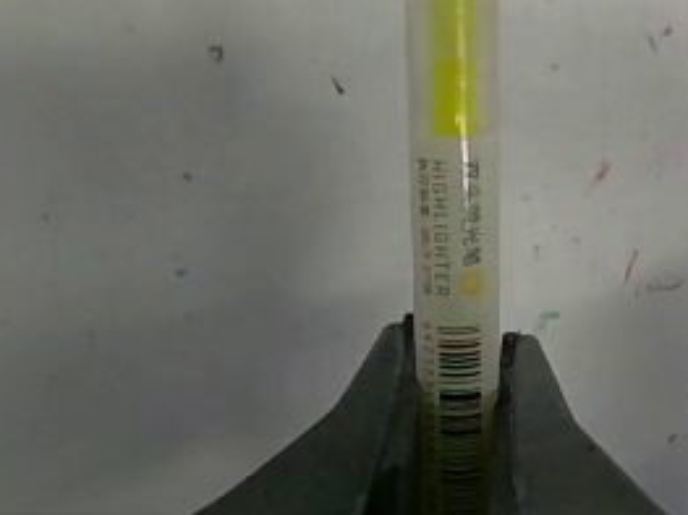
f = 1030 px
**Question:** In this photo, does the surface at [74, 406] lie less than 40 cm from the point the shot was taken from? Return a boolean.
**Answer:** True

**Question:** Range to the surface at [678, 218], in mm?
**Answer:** It's 264 mm away.

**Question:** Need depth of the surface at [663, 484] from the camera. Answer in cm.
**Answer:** Roughly 27.7 cm from the viewpoint.

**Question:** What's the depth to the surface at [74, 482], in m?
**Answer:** It's 0.189 m away.

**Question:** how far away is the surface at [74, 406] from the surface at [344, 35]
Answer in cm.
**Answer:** About 8.5 cm apart.

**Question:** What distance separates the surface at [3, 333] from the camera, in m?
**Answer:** The depth is 0.179 m.

